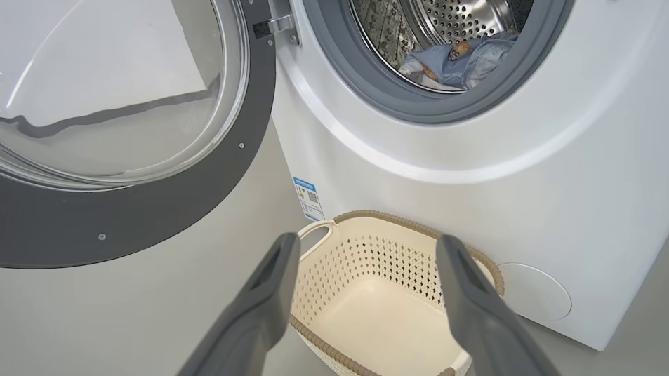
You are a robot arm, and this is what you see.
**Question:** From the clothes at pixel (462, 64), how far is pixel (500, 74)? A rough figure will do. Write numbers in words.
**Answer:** eighteen centimetres

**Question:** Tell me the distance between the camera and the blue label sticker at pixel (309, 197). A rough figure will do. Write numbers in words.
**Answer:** seventy-one centimetres

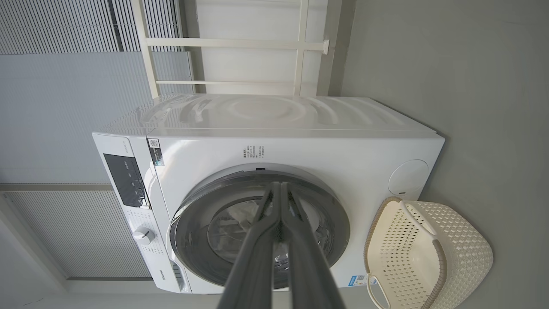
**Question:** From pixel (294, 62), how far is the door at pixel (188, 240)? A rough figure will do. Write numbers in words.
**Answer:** ninety-five centimetres

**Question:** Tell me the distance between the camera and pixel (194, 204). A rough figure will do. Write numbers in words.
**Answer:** forty-six centimetres

